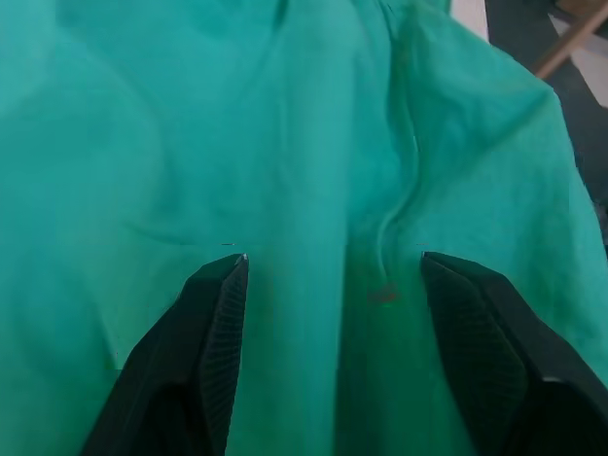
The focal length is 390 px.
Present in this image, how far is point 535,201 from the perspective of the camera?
11.1 cm

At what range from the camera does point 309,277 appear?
0.099m

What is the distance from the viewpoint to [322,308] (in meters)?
0.096

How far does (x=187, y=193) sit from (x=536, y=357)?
0.318 feet

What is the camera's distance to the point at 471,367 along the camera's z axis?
0.075 metres

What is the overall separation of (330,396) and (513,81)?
0.404 ft

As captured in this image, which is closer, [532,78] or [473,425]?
[473,425]

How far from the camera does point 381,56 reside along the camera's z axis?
158 millimetres

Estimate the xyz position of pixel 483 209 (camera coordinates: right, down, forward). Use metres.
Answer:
(0.053, -0.005, 0.113)

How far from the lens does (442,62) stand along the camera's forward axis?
0.144 meters

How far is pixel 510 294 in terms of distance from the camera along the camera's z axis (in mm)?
73

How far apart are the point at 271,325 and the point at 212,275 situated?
23 millimetres

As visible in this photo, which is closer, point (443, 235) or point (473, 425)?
point (473, 425)

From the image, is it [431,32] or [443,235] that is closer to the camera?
[443,235]

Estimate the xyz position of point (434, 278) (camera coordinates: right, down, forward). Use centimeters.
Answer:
(3.1, 1.2, 9.1)

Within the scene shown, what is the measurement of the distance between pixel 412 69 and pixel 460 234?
7.5cm

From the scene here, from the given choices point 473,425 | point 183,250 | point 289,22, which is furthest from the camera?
point 289,22

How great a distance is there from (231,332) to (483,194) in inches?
3.29

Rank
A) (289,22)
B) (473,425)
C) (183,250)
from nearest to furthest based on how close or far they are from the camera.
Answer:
(473,425) < (183,250) < (289,22)

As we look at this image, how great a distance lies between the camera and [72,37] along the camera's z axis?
0.423 feet

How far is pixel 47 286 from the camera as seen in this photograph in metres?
0.097

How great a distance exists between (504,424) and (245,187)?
0.286ft

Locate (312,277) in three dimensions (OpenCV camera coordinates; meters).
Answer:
(0.002, 0.013, 0.099)
